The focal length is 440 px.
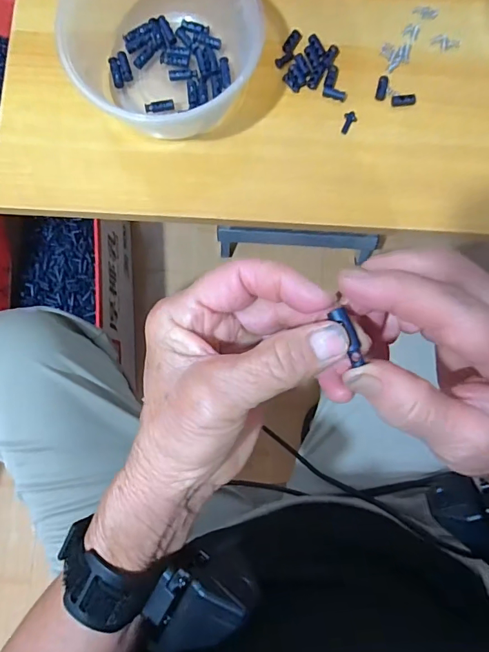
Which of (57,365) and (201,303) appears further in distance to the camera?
(57,365)

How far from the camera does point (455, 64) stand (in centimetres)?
37.5

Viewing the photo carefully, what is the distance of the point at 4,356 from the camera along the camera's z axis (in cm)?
37.2

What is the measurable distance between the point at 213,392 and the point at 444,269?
105 millimetres

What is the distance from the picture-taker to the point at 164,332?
191mm

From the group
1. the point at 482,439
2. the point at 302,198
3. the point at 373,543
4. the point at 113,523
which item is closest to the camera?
the point at 482,439

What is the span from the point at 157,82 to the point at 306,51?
0.13 m

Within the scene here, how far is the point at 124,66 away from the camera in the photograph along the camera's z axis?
357mm

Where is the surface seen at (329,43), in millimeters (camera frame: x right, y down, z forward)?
(71, -237, 368)

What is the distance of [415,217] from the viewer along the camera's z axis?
1.171 feet

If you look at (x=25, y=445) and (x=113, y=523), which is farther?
(x=25, y=445)

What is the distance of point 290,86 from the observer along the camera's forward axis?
0.36 m

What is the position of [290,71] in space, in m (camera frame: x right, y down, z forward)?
(0.038, -0.211, 0.363)

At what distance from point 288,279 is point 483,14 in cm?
36.8

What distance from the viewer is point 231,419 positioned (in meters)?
0.17

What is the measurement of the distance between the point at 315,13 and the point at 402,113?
0.372 ft

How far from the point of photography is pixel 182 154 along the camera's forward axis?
0.36 metres

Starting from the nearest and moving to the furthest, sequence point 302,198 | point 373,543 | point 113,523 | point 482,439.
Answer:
point 482,439 < point 113,523 < point 373,543 < point 302,198

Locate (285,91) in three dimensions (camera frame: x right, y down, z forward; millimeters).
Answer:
(34, -195, 366)

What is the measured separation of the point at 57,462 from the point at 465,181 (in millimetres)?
423

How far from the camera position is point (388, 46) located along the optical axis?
36.8 cm

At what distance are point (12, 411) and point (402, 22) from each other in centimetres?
47.0

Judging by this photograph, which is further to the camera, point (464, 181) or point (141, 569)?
point (464, 181)
